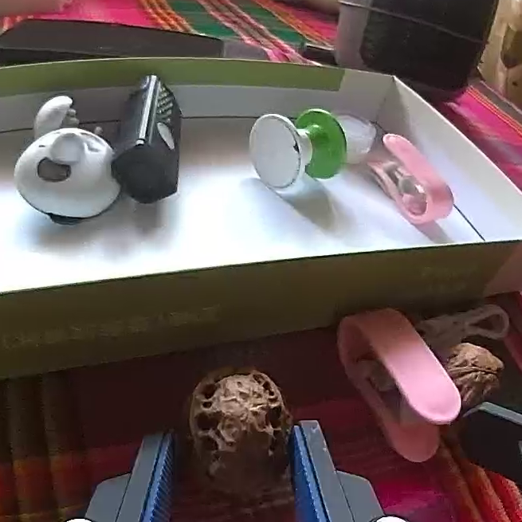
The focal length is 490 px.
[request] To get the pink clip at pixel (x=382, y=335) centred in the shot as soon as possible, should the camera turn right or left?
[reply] right
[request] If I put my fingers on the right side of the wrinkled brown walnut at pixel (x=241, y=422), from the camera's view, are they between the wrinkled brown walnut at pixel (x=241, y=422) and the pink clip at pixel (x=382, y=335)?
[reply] yes
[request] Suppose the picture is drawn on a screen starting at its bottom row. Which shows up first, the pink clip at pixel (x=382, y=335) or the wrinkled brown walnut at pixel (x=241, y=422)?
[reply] the wrinkled brown walnut
